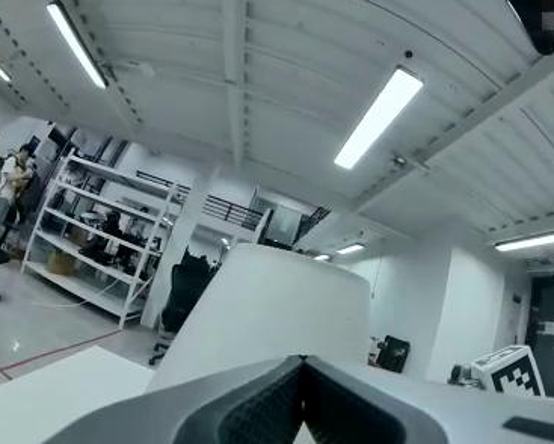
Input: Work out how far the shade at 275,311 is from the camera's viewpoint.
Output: 0.5 feet.
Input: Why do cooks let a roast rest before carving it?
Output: Resting helps the meat hold on to its juices when it is cut.
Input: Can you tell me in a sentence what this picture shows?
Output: It shows a tilted view of a white industrial-style room from a gripper's camera, with a large white tapered object in front and metal shelves behind it.
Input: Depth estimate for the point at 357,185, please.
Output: 10.6 feet.
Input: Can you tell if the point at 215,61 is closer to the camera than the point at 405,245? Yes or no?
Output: Yes.
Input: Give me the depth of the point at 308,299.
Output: 0.5 feet.
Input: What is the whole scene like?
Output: The camera looks up and across a bright workspace with a white ceiling, beams and long light fixtures. A large white tapered object stands just beyond the dark gripper tips, with a white shelving unit and a person on the left. On the right there is a white block with a black-and-white square pattern, and a dark office chair is visible behind the tapered object.
